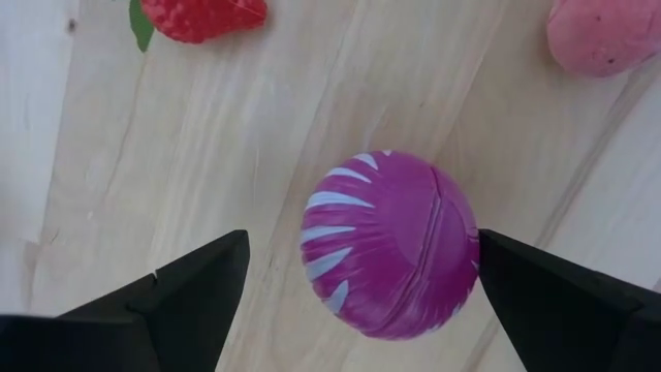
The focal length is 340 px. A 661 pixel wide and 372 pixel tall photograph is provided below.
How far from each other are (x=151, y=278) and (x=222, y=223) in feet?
0.203

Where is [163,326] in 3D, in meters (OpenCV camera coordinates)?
(-0.032, 0.026, 0.063)

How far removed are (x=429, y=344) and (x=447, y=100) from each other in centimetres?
9.7

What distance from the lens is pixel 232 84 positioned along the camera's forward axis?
4.75 inches

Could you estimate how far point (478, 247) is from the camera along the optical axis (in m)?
0.097

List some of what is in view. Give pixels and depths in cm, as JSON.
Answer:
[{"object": "strawberry", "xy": [201, 16], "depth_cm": 9.8}]

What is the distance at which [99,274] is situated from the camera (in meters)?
0.143

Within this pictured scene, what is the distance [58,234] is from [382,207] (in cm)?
14.1

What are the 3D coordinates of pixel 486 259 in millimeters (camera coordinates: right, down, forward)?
(45, 21, 98)

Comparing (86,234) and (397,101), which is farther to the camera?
(86,234)

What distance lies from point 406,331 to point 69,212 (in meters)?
0.141

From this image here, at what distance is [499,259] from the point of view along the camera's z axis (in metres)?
0.091

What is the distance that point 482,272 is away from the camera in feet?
0.328

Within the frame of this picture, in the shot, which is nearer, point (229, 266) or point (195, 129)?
point (229, 266)

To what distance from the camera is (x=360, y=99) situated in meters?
0.118

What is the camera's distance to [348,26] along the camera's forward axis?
11.3 cm

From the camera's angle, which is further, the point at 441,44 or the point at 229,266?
the point at 441,44

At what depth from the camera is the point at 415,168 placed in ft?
0.313
